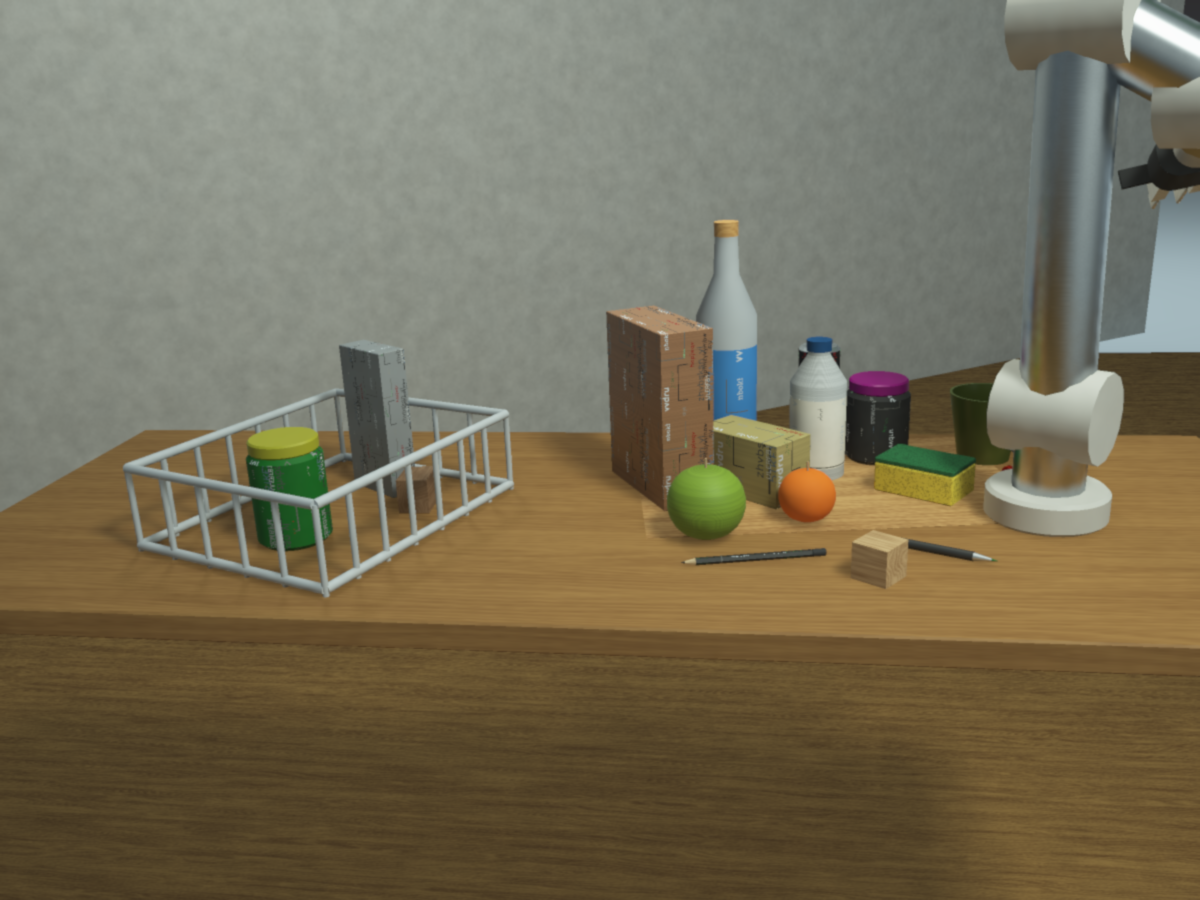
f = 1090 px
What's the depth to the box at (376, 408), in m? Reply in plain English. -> Roughly 1.30 m.
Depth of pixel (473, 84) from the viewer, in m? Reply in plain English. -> Around 3.87 m.
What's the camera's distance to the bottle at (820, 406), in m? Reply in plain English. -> About 1.29 m.
